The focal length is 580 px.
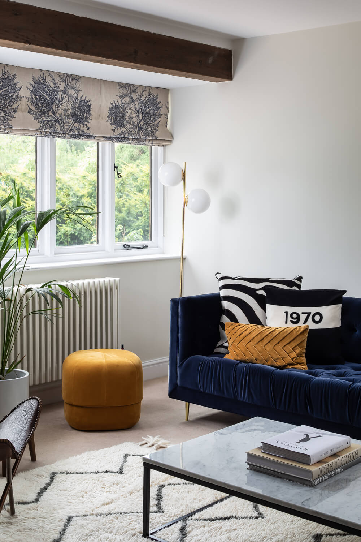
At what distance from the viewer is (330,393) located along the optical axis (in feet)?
9.32

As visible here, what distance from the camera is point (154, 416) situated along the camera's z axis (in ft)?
12.4

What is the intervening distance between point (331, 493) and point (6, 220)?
231 cm

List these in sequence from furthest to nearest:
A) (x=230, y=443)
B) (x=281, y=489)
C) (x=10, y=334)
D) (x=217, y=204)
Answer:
(x=217, y=204), (x=10, y=334), (x=230, y=443), (x=281, y=489)

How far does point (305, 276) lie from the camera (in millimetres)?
4047

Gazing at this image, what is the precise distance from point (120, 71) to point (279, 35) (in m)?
1.14

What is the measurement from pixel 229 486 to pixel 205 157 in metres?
3.12

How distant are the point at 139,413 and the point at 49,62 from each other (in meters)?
2.32

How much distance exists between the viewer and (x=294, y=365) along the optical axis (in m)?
3.26

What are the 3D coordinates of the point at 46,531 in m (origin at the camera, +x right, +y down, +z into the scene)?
(-0.54, 1.04, 2.33)

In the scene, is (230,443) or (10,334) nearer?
(230,443)

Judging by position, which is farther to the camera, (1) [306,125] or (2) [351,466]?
(1) [306,125]

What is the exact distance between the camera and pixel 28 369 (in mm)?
3848

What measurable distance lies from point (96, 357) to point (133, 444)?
598 millimetres

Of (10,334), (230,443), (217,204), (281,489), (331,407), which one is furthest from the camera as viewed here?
(217,204)

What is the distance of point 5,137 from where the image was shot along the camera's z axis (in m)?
3.98

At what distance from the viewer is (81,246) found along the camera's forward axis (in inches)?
177

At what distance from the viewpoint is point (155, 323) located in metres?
4.80

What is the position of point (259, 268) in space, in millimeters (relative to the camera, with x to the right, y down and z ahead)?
(584, -17, 4316)

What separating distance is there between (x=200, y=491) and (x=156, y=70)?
2.66m

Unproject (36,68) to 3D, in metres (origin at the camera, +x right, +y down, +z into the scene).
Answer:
(-0.98, -1.38, 3.96)

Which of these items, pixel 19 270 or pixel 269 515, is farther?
pixel 19 270

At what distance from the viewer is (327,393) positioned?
2.85 meters
